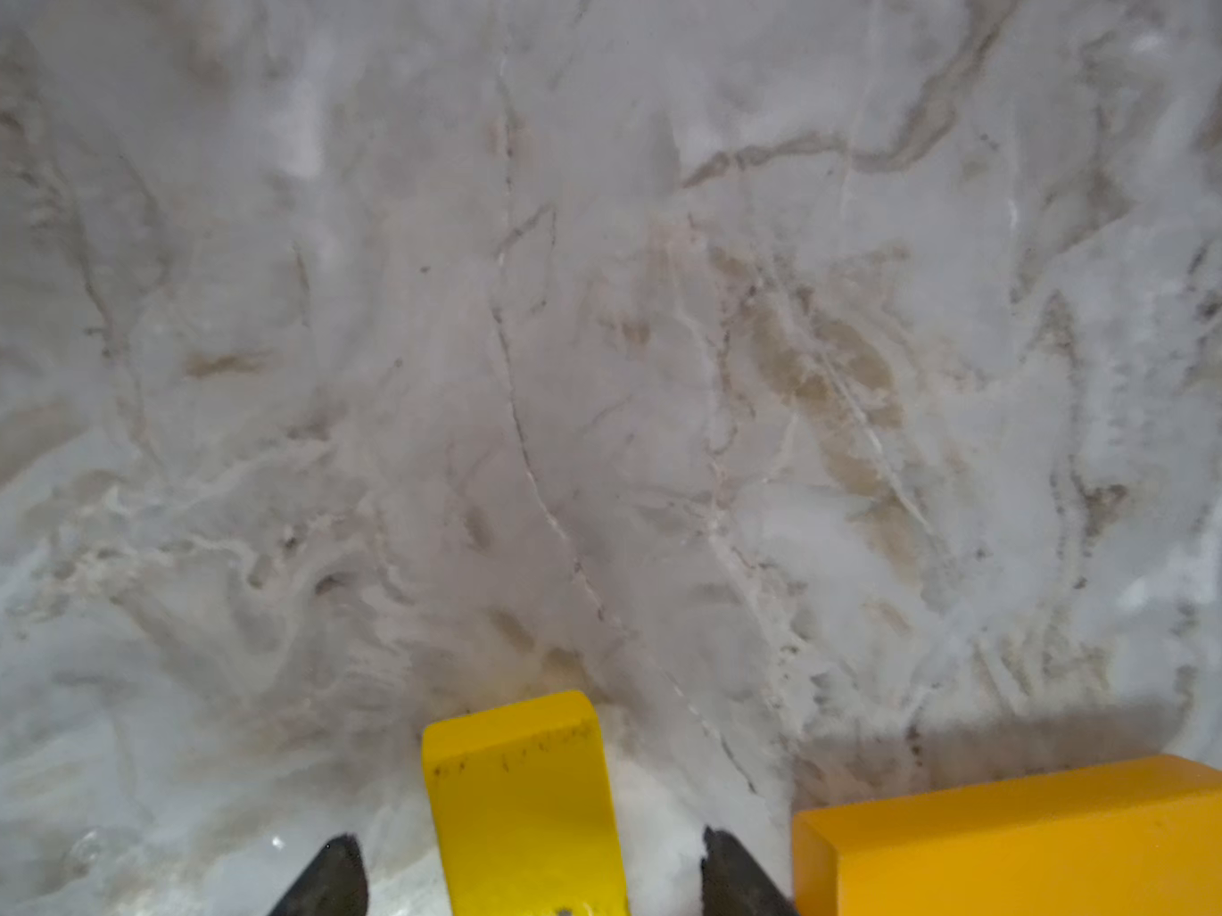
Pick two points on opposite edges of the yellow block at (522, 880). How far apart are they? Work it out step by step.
Real span ≈ 3.0 cm
Opposite edges: (449, 894), (622, 862)
Span in the image = √((622 - 449)² + (894 - 862)²) = 176 px
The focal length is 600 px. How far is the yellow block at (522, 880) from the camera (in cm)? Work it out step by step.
Distance from the camera = focal length × real span / span in the image = 600 × 3.0 / 176 = 10.2 cm
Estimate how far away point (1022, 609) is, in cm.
12.9
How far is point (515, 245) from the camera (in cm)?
10.9
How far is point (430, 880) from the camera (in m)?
0.114
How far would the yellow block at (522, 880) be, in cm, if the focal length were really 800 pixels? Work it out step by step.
Distance from the camera = focal length × real span / span in the image = 800 × 3.0 / 176 = 13.6 cm
